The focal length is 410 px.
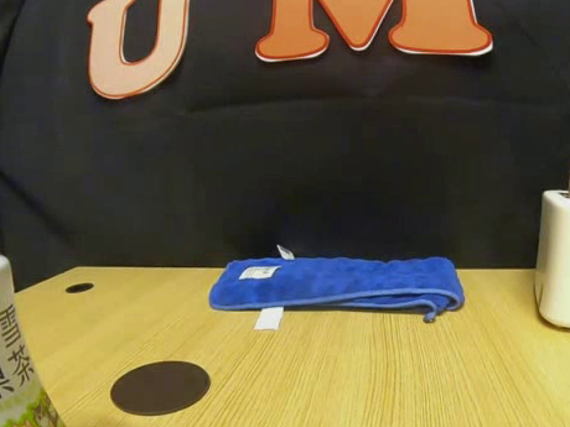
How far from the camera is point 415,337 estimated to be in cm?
42.2

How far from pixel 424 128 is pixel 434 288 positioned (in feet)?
1.037

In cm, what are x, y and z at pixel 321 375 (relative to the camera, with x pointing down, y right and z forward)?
(17.5, 3.2, 34.9)

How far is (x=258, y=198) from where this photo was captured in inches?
29.66

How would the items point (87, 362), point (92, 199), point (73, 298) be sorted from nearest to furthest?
point (87, 362)
point (73, 298)
point (92, 199)

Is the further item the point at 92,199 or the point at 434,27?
the point at 92,199

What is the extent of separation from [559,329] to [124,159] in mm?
854

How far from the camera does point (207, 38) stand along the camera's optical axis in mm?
696

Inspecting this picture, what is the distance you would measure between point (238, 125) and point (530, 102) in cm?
52.3

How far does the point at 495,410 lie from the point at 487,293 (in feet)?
1.113

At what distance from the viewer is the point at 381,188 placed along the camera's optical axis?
2.247 ft

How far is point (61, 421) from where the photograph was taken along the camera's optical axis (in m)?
0.160

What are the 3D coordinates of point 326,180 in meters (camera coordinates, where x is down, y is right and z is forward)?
(-0.069, 0.073, 0.709)

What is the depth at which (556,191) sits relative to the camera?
560mm

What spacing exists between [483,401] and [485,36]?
63.6cm

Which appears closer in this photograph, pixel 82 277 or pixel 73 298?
pixel 73 298

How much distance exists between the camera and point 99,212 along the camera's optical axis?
0.858m

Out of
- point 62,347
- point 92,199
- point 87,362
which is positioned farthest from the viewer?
point 92,199

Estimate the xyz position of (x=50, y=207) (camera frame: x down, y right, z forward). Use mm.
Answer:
(-43, -597, 886)

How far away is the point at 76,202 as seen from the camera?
2.858 ft

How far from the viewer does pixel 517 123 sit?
0.585 metres

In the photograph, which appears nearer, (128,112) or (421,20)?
(421,20)

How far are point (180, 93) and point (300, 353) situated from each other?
23.54 inches
